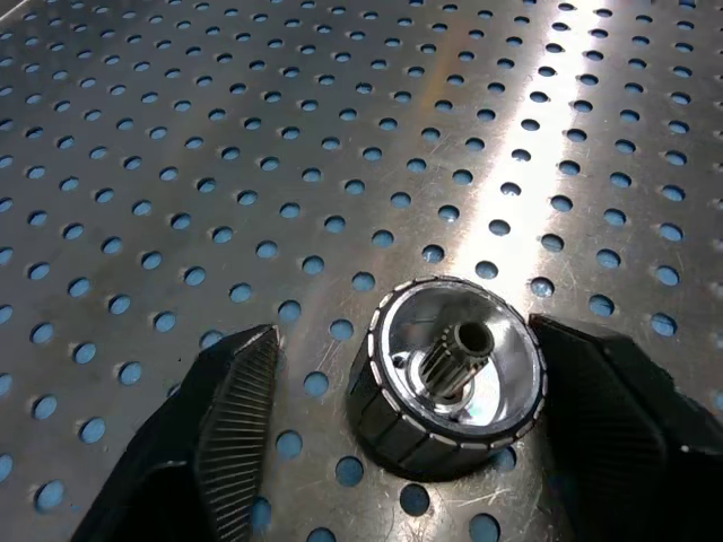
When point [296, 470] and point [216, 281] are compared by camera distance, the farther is point [216, 281].
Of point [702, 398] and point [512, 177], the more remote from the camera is point [512, 177].
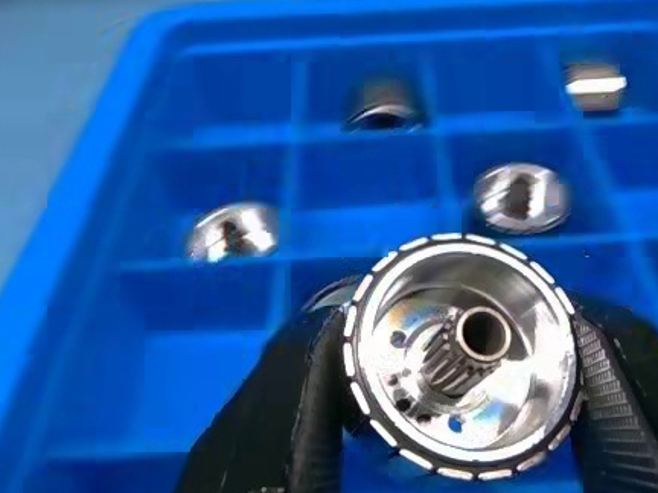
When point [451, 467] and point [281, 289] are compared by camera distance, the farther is point [281, 289].
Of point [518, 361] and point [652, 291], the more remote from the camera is point [652, 291].
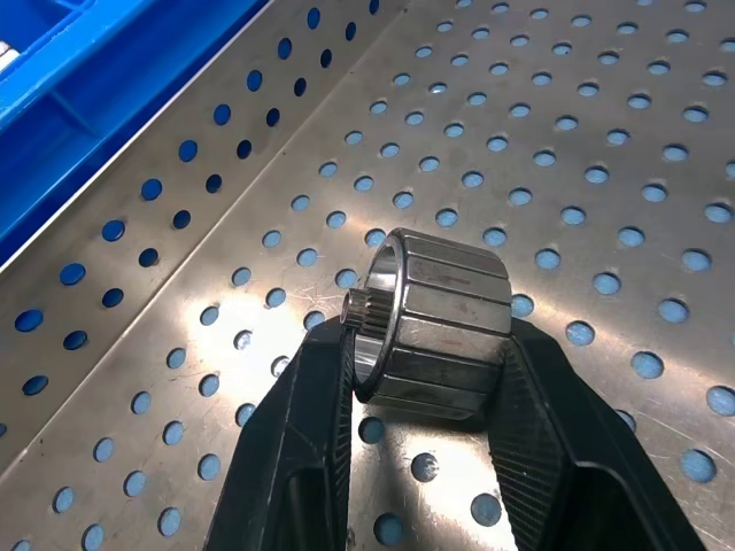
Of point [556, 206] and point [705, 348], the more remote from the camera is point [556, 206].
